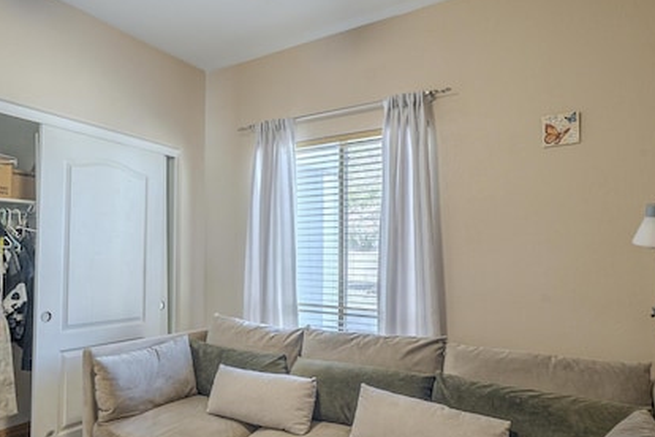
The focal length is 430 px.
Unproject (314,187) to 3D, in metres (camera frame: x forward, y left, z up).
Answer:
(3.10, 0.11, 0.21)

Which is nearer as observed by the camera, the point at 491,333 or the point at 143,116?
the point at 491,333

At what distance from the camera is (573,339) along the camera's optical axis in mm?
2303

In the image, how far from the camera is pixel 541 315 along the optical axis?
7.81 ft

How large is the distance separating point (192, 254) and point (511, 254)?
2311 mm

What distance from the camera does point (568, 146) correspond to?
240 cm

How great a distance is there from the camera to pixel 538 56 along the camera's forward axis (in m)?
2.50

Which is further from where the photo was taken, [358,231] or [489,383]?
[358,231]

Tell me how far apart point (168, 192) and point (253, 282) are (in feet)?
3.40

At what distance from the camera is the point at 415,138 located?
106 inches

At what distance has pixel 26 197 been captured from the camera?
9.39ft

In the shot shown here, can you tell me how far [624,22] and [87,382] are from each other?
320 cm

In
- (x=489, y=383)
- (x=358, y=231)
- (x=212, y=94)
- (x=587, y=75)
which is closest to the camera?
(x=489, y=383)

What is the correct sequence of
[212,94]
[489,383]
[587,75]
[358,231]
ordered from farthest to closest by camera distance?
1. [212,94]
2. [358,231]
3. [587,75]
4. [489,383]

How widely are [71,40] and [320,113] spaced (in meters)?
1.65

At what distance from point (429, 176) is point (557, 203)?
66cm

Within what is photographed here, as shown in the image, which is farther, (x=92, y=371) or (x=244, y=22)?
(x=244, y=22)

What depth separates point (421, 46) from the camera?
279 cm

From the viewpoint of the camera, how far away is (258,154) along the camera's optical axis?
320 centimetres

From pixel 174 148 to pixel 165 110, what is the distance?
0.29 meters

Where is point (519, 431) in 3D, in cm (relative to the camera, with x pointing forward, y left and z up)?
(179, -76, -86)

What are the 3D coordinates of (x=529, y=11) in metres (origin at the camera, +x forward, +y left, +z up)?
(2.55, -1.04, 1.08)

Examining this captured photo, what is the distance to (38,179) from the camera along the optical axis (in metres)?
2.40
